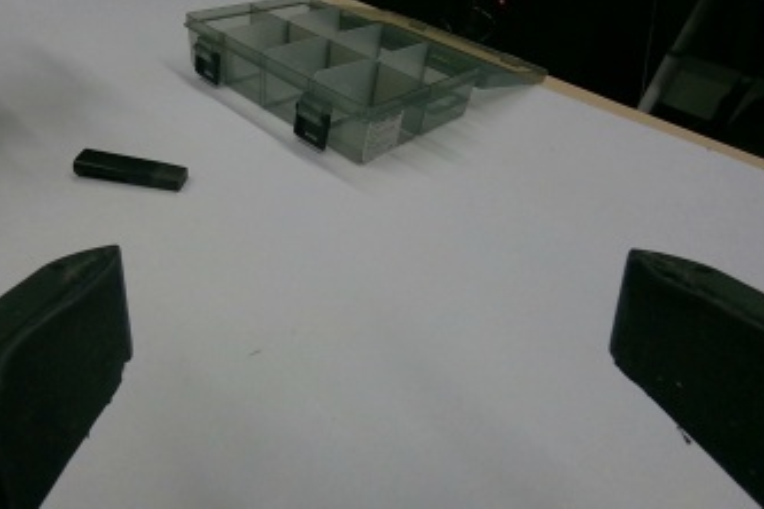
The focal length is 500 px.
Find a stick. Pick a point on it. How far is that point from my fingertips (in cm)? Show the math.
Where the fingertips would meet: pixel (366, 262), depth ≈ 11.2 cm
Stick: pixel (129, 170), depth ≈ 27.7 cm
Forward = object depth − fingertip depth = 27.7 − 11.2 = 16.5 cm
Right of the fingertips ≈ -11.9 cm
Down from the fingertips ≈ -4.1 cm
Distance = √(forward² + right² + down²) = √(16.5² + (-11.9)² + (-4.1)²) = 20.8 cm
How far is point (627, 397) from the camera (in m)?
0.205
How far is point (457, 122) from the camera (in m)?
0.381
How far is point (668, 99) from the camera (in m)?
1.447
